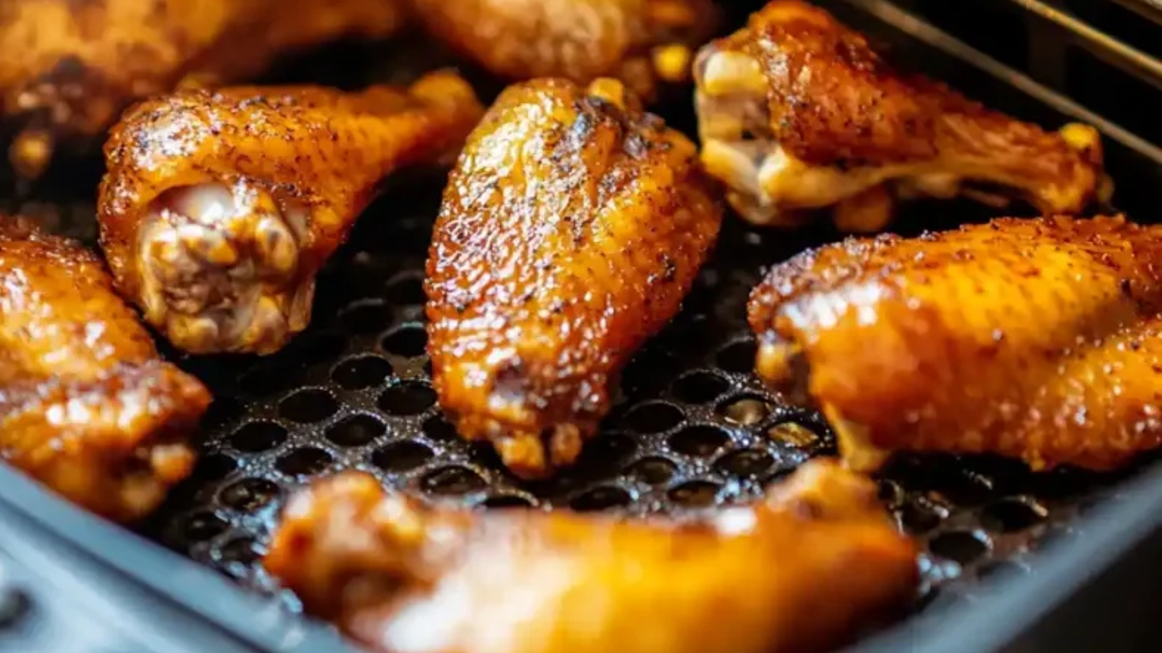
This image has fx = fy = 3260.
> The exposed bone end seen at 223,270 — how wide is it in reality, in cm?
2.7 cm
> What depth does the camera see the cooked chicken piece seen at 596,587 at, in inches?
16.8 in
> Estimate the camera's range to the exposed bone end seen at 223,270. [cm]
50.4 cm
